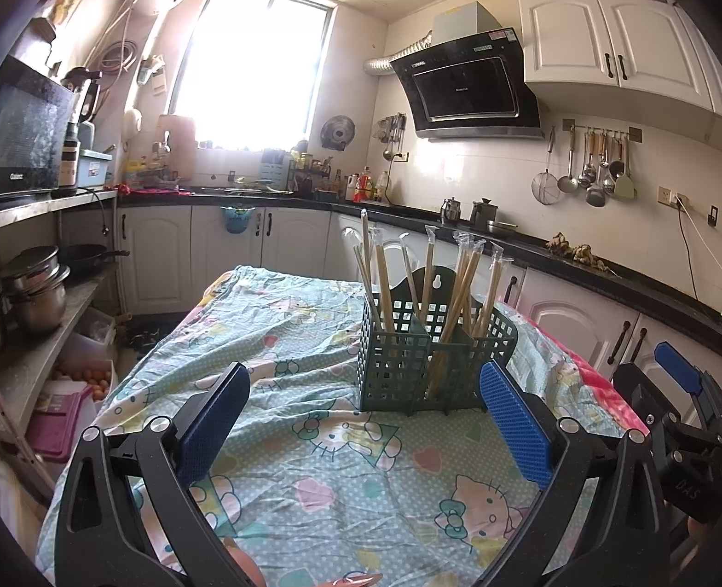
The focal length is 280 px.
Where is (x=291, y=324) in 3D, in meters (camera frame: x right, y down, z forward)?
(-0.119, 0.053, 0.471)

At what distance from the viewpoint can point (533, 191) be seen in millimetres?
1137

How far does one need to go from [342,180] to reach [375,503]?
85.85 inches

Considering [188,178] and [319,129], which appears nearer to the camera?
[188,178]

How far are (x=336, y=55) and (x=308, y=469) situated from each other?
8.631 feet

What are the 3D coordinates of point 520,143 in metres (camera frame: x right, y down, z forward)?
(0.828, -0.774, 1.156)

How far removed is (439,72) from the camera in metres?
1.197

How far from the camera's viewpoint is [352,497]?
0.192 meters

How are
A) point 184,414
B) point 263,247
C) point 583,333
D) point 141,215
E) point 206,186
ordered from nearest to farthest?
point 184,414
point 583,333
point 141,215
point 263,247
point 206,186

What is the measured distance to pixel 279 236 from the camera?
5.012ft

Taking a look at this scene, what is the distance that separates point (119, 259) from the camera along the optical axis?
1036mm

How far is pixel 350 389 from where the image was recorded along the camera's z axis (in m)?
0.339

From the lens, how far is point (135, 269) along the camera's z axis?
1.112 meters

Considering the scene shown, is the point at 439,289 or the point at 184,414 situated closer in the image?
the point at 184,414

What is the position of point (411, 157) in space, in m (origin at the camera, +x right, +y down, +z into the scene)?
(0.359, -0.962, 1.827)

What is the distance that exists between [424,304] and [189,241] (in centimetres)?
135.3

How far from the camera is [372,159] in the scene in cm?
213.7

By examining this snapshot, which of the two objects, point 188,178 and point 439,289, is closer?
point 439,289

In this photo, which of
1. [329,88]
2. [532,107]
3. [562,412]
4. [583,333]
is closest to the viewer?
[562,412]

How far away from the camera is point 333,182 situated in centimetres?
203.8

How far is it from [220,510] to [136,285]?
146.1 centimetres

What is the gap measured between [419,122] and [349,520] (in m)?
1.952

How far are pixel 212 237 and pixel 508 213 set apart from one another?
5.051ft
